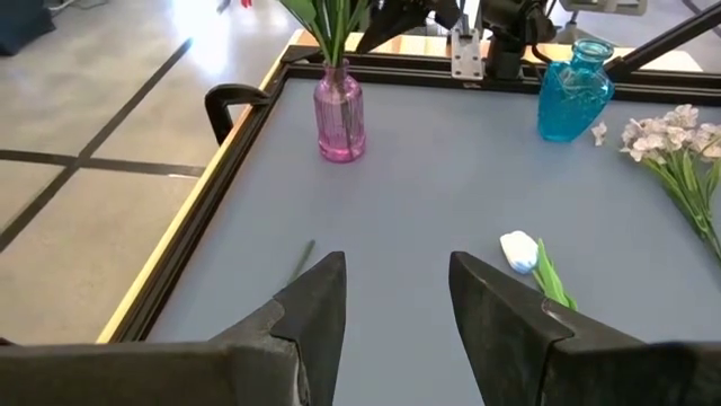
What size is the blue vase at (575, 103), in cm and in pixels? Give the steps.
Real size ≈ 12.8 cm
Edge pixels: (572, 140), (581, 40)
Size in the image = sqrt((581 - 572)^2 + (140 - 40)^2) = 100 px
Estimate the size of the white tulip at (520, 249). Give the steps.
Real size ≈ 4.1 cm
Edge pixels: (512, 233), (531, 270)
Size in the image = sqrt((531 - 512)^2 + (270 - 233)^2) = 42 px
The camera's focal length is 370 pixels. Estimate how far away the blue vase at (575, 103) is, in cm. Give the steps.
Distance from the camera = focal length * real size / size in the image = 370 * 12.8 / 100 = 47.4 cm
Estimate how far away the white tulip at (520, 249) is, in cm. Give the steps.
Distance from the camera = focal length * real size / size in the image = 370 * 4.1 / 42 = 36.1 cm
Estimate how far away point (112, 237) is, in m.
1.474
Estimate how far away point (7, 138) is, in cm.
190.7
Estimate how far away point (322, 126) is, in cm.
46.2
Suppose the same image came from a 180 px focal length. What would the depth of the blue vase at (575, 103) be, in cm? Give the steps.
Distance from the camera = focal length * real size / size in the image = 180 * 12.8 / 100 = 23.0 cm
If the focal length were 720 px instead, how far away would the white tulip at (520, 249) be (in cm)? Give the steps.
Distance from the camera = focal length * real size / size in the image = 720 * 4.1 / 42 = 70.3 cm
